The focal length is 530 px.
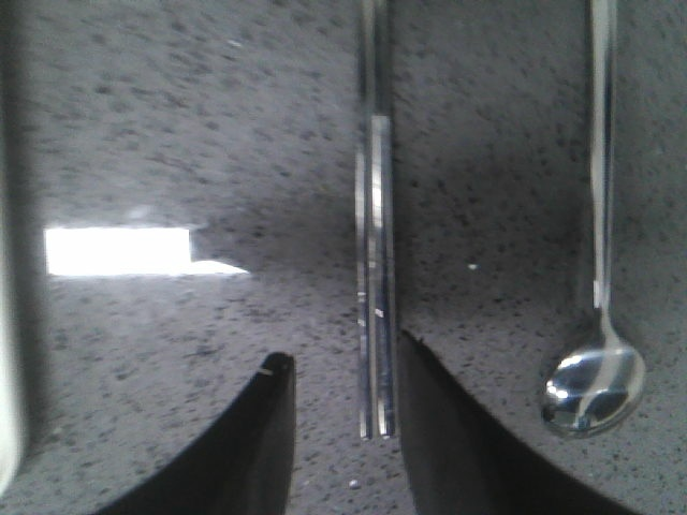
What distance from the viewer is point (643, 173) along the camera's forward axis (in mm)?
180

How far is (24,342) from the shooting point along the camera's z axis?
18.1cm

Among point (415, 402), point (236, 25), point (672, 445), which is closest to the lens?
point (415, 402)

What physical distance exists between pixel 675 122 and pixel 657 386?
9.5cm

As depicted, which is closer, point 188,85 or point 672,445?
point 188,85

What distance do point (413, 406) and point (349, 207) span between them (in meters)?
0.089

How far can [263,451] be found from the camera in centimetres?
7.8

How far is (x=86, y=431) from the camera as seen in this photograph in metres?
0.189

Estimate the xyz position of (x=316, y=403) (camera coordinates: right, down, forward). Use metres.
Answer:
(-0.009, 0.057, 0.192)

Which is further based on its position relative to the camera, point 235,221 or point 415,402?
point 235,221

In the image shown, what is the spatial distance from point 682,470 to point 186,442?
0.189 m

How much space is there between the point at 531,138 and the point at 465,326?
6.8 centimetres

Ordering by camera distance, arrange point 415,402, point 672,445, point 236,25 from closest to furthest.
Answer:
1. point 415,402
2. point 236,25
3. point 672,445

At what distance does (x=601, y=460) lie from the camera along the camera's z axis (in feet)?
0.664

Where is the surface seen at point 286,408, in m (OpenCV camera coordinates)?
(-0.010, 0.030, 0.099)

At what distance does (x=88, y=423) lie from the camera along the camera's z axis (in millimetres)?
189

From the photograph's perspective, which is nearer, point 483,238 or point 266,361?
point 266,361

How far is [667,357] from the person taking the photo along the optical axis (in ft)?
0.639

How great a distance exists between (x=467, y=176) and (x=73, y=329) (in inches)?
5.63

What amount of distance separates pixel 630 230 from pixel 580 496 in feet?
0.474

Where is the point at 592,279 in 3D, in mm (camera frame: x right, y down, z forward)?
(88, 12, 187)

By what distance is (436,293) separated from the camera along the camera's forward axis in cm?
18.5

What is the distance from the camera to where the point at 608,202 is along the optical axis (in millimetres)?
181
